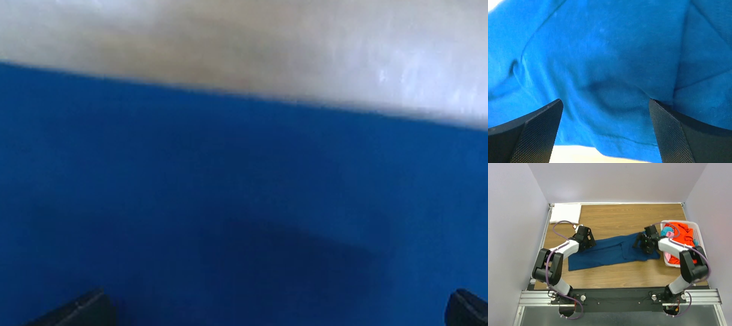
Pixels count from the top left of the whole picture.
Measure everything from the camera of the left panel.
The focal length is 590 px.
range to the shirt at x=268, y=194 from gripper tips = 3 centimeters
